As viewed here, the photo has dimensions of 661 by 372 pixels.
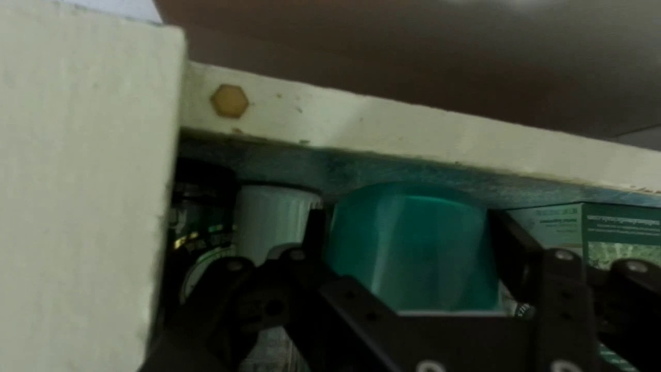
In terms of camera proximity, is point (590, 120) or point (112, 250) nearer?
point (112, 250)

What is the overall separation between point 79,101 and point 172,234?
0.246 feet

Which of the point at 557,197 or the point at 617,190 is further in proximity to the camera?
the point at 557,197

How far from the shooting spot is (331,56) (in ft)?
1.167

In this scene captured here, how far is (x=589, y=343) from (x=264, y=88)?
0.110 m

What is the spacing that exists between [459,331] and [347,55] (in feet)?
1.001

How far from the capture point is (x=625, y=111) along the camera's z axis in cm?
36.6

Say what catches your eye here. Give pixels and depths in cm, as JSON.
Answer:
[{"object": "bottom shelf", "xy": [413, 124], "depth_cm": 14.3}, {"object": "teal cup", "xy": [413, 258], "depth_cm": 15.1}]

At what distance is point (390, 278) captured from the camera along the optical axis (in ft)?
0.490

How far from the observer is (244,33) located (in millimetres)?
342

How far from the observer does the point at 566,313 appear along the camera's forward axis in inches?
3.44

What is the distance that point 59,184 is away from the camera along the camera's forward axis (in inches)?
3.37

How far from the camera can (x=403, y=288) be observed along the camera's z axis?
14.8cm

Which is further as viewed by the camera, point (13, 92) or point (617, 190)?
point (617, 190)

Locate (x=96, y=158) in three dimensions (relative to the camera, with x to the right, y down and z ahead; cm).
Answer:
(-5.5, -0.7, 8.9)

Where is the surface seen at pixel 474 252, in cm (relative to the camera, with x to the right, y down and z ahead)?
(5.8, 2.7, 15.5)

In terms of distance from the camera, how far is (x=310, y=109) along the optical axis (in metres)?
0.130

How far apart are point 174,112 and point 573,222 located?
0.754 feet
